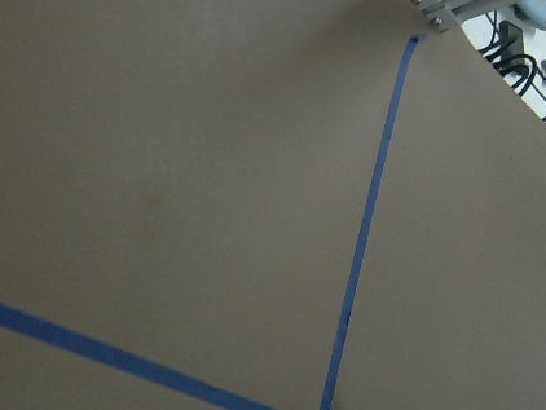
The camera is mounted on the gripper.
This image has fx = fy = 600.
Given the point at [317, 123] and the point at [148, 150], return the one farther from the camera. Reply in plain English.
The point at [317, 123] is more distant.

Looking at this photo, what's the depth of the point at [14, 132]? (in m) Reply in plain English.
About 0.295 m.

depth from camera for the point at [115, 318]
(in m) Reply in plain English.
That's 0.320 m.

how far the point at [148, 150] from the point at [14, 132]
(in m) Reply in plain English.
Looks like 0.076 m.

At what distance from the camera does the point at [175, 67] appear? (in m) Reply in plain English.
Depth: 0.364 m.

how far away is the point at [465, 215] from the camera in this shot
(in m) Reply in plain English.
0.562 m.

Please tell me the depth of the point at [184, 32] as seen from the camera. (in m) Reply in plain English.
Around 0.372 m.

